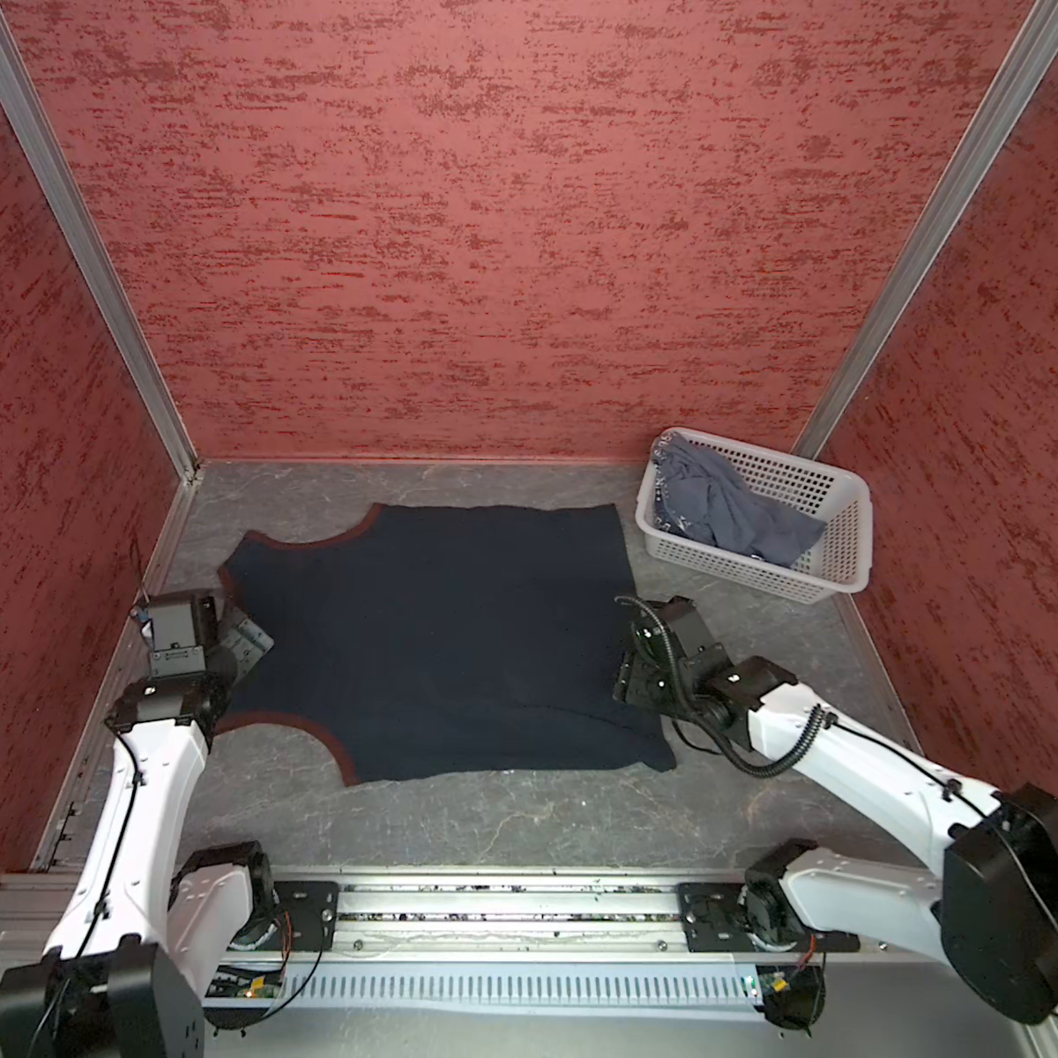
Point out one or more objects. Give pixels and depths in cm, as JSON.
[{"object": "white plastic laundry basket", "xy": [757, 517], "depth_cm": 109.3}, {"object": "grey blue tank top", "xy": [697, 494], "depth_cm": 103.7}]
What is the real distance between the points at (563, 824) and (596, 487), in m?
0.61
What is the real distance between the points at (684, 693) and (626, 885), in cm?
30.8
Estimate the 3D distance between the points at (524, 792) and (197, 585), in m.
0.62
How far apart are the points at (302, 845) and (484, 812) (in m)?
0.23
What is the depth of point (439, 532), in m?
1.12
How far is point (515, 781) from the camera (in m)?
0.86
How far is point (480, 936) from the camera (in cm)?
74.5
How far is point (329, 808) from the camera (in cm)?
83.4
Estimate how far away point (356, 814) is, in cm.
83.0
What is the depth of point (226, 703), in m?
0.62
